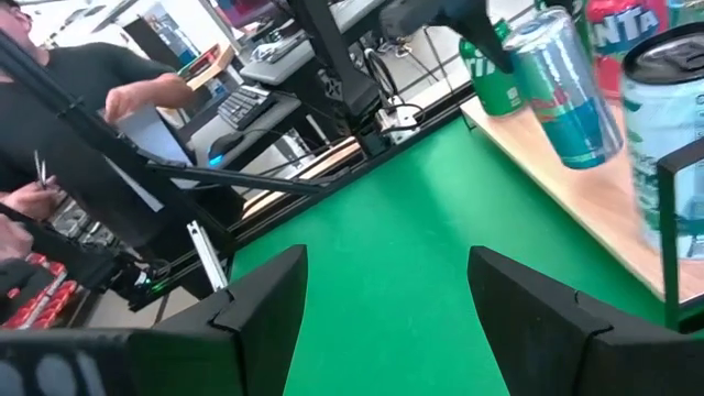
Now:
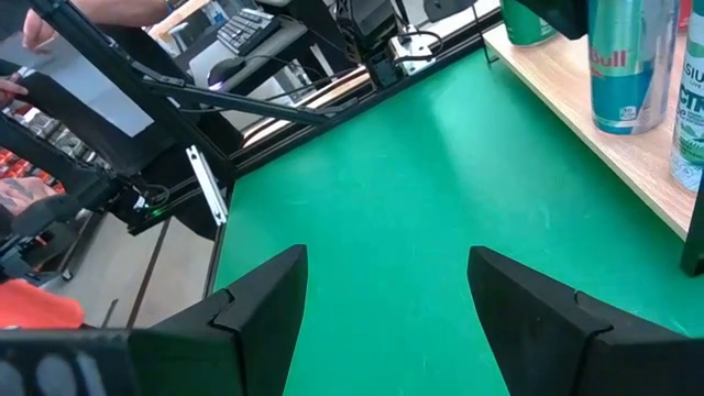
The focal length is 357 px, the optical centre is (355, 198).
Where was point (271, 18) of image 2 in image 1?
[267, 94]
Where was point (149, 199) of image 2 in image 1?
[150, 273]
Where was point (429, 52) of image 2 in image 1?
[414, 121]
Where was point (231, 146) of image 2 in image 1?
[230, 219]
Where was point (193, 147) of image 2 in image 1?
[193, 223]
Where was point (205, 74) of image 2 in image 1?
[205, 148]
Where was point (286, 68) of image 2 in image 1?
[285, 136]
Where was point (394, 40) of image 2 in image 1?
[381, 111]
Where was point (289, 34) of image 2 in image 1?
[285, 108]
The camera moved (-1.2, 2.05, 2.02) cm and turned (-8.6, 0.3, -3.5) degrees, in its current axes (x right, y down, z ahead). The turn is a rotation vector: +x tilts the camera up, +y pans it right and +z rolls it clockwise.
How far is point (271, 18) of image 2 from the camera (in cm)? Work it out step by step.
Same point in image 1: (267, 94)
Lens distortion: small
Corrected for the turn = (267, 94) rotated by (8.6, -0.3, 3.5) degrees = (268, 27)
Parallax in y = 27 - 18 = 9 px, too small to triangulate
Depth ≈ 100.4 cm
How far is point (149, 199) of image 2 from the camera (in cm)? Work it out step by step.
Same point in image 1: (150, 273)
Lens distortion: small
Corrected for the turn = (150, 273) rotated by (8.6, -0.3, 3.5) degrees = (149, 206)
Parallax in y = 206 - 199 = 7 px, too small to triangulate
Depth ≈ 77.6 cm
